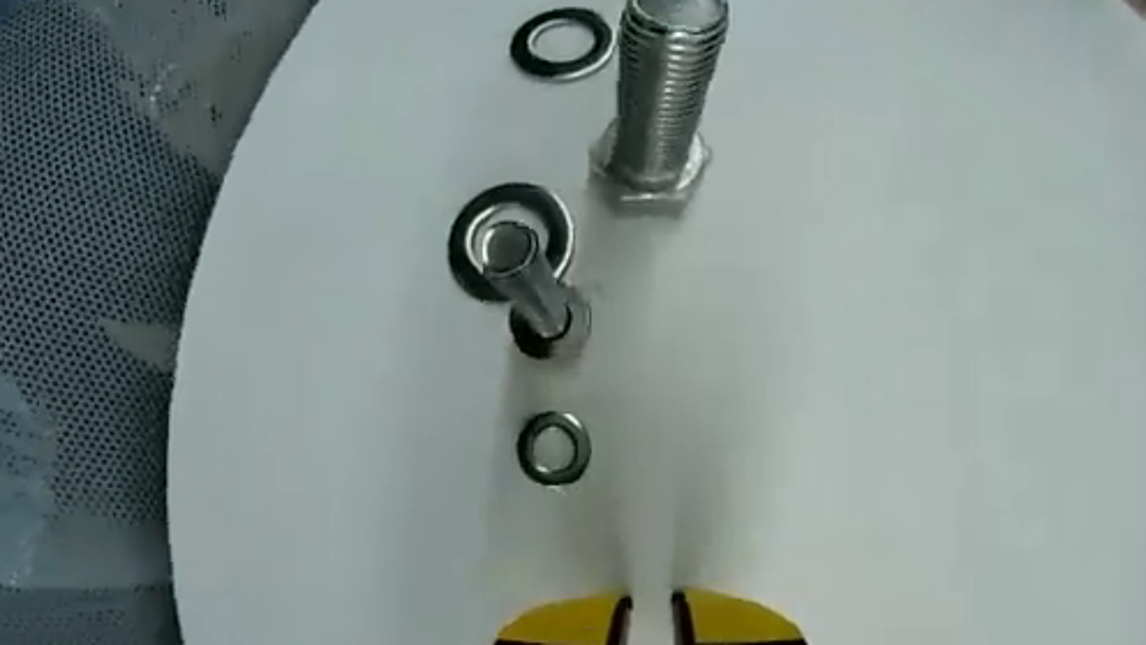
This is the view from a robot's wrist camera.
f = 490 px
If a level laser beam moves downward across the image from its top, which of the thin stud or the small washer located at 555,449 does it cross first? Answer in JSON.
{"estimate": "the thin stud"}
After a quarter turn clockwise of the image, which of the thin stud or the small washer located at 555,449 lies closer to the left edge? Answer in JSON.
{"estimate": "the small washer"}
